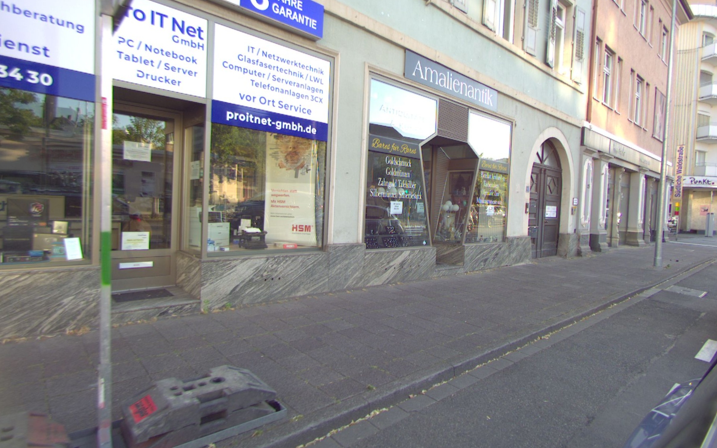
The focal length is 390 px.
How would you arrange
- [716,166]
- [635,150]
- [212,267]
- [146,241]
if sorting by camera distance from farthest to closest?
[716,166] → [635,150] → [146,241] → [212,267]

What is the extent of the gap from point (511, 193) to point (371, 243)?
452cm

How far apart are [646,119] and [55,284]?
2019 cm

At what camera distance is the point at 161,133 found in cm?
1067

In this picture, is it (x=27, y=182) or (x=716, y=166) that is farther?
(x=716, y=166)

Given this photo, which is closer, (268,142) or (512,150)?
(268,142)

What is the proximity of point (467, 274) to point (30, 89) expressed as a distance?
6970 mm

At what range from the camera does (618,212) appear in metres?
15.4

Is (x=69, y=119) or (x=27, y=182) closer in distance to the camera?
(x=27, y=182)

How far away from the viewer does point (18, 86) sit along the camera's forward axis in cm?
331

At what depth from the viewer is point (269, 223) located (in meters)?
5.95

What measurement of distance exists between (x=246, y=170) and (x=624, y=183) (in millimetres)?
16838

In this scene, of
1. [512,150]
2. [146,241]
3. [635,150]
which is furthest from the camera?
[635,150]

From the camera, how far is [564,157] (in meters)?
11.7

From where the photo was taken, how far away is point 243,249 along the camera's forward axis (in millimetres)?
4895

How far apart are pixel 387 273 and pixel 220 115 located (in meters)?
3.49

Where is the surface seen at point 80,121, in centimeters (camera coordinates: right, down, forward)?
(-707, -252, 976)

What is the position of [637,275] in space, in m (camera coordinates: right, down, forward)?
(6.07, 1.08, 8.74)

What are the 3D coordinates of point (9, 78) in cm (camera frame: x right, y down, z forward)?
(-299, -120, 327)

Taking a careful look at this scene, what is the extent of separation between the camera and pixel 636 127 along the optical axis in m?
15.7

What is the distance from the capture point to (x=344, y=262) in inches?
231

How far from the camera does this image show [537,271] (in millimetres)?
8449

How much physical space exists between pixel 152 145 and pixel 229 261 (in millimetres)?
1667
